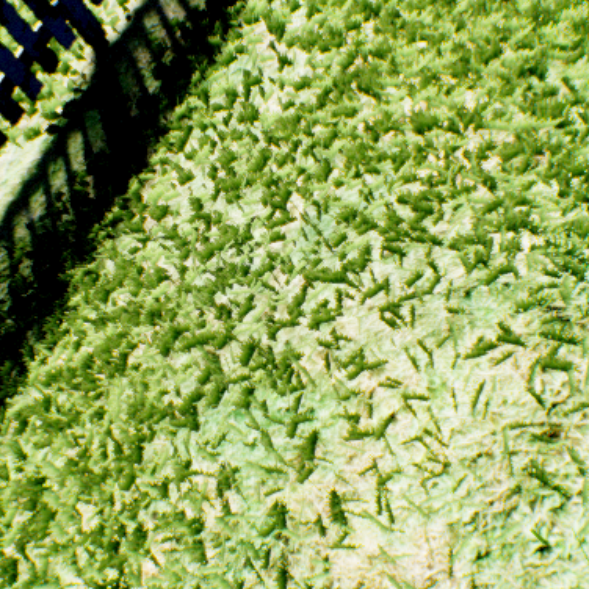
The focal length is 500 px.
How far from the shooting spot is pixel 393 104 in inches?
88.5

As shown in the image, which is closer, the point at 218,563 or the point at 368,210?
the point at 218,563

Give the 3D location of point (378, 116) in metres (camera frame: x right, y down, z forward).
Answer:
(0.37, -0.81, 2.26)

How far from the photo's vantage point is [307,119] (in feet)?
8.14

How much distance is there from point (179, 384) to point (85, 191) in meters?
1.32

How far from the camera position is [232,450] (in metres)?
1.99

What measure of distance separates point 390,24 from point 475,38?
44cm

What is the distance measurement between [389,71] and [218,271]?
1.23m

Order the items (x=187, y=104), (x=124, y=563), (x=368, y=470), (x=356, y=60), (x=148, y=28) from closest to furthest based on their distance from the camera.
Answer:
(x=368, y=470) → (x=124, y=563) → (x=356, y=60) → (x=187, y=104) → (x=148, y=28)

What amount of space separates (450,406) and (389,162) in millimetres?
1051

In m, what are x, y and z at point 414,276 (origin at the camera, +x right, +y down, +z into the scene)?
(0.45, -0.08, 1.99)

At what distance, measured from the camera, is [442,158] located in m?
2.10

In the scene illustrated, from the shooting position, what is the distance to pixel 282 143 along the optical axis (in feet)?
7.85

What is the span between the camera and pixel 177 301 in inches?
89.4

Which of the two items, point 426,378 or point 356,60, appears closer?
point 426,378

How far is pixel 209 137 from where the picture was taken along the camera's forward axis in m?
2.60

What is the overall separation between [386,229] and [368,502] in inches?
40.6

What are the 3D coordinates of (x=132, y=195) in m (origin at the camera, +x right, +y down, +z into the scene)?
(-0.89, -0.54, 2.61)

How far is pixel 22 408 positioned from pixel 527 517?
2.13 meters

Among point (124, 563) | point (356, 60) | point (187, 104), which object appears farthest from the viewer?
point (187, 104)

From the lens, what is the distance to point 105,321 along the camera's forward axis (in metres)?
2.36

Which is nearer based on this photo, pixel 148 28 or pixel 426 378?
pixel 426 378

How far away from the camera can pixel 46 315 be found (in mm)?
2521
